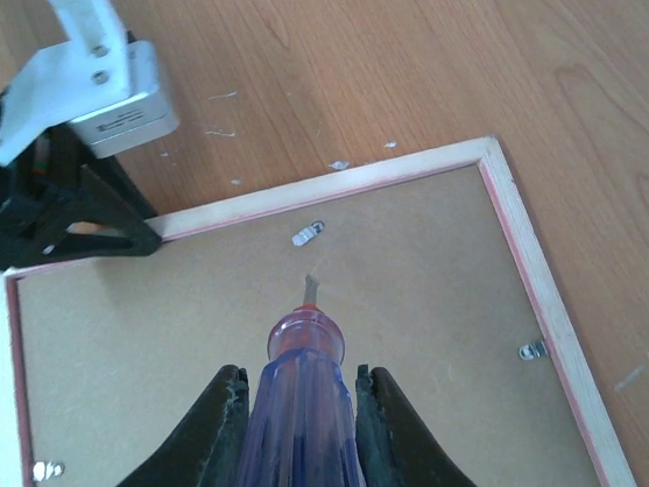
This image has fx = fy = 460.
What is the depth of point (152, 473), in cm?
5.5
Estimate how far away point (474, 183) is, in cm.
29.4
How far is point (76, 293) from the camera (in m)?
0.288
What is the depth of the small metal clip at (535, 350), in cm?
26.1
